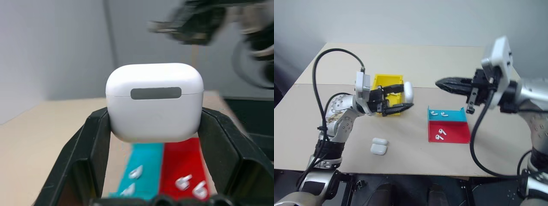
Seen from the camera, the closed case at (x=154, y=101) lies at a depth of 3 inches.
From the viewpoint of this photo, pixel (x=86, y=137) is 3 inches away.
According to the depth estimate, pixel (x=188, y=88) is 3 inches from the camera.
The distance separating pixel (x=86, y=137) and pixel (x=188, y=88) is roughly 2 inches.
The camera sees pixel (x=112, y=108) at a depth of 3 inches.
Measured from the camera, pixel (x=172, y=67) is 3 inches away.
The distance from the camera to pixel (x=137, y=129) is 4 inches.
